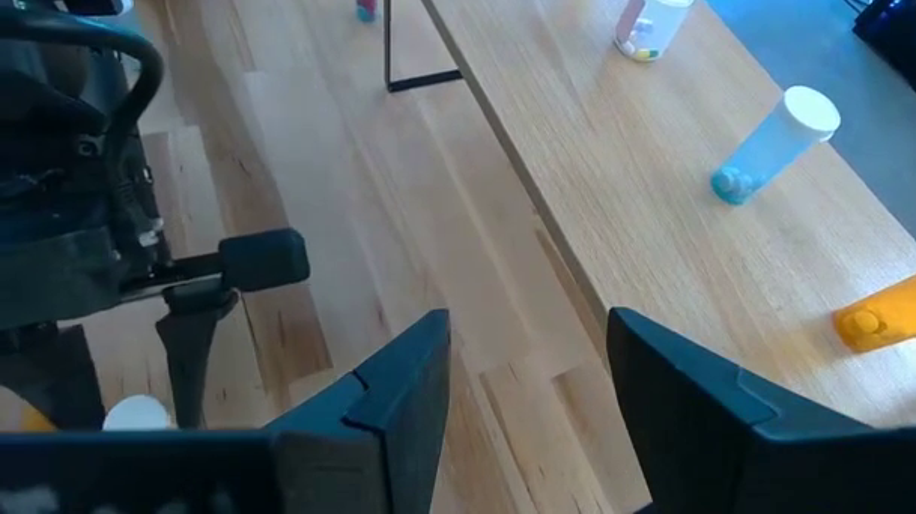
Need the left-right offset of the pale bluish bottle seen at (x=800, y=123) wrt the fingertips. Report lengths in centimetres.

12.3 to the right

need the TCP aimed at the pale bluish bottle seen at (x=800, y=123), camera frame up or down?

up

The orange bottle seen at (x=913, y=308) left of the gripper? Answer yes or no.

No

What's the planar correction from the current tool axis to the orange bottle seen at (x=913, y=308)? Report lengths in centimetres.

16.7 to the right; 4.1 down

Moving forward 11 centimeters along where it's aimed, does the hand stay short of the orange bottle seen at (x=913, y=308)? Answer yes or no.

No

